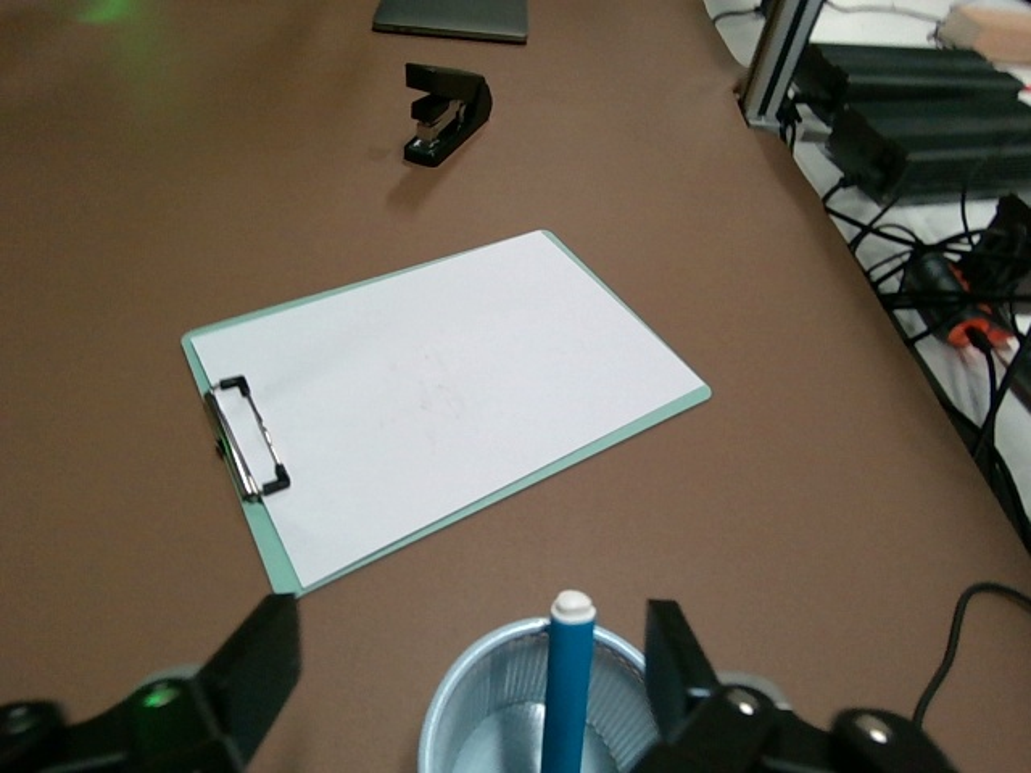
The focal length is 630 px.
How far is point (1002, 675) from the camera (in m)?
0.326
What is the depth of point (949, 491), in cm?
40.4
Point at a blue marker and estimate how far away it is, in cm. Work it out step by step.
Location: (563, 694)
Edges: (547, 680), (590, 682)
Size in the image = √((590 − 547)² + (682 − 680)²) = 43 px
Physical size ≈ 1.3 cm
Depth = focal length × physical size ÷ size in the image = 630 × 1.3 ÷ 43 = 19.0 cm
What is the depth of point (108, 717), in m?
0.104
